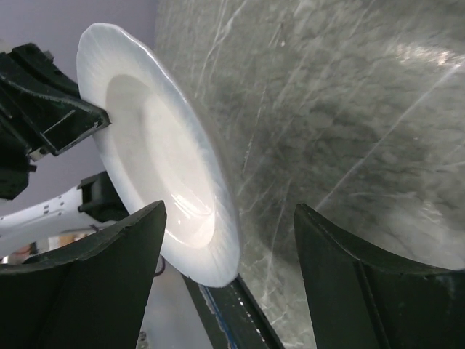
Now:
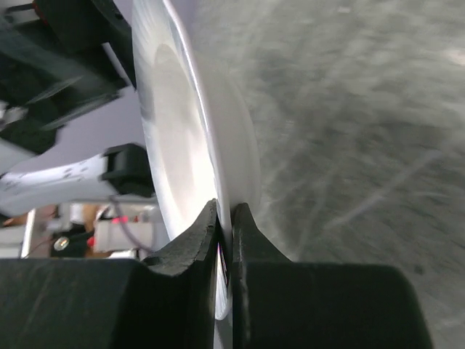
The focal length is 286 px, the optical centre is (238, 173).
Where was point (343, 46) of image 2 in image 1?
[286, 74]
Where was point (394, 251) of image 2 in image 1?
hidden
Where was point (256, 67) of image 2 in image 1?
[215, 91]
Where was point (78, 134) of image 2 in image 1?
[47, 166]
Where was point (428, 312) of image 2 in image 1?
hidden
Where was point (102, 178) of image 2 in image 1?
[81, 209]
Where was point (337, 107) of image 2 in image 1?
[287, 126]
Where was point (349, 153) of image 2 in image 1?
[300, 165]
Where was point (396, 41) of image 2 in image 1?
[325, 71]
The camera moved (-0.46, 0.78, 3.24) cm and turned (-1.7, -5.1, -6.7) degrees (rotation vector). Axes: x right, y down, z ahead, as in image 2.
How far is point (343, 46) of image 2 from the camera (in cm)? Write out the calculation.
Match in image 1: (286, 74)
Lens distortion: small
Without the rotation = (286, 74) rotated by (1.7, 5.1, 6.7) degrees = (325, 70)
Shift in y = 70 - 46 = 24 px
Pixels from centre = 70 - 173 = -103 px
Depth = (focal length * move down - pixels from centre * move ahead) / shift = (286 * 0.78 - (-103) * 3.24) / 24 = (223.08 - (-333.72)) / 24 = 556.8 / 24 = 23.2 cm
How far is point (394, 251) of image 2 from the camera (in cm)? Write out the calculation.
Match in image 1: hidden, so can't triangulate
Depth: about 17.2 cm
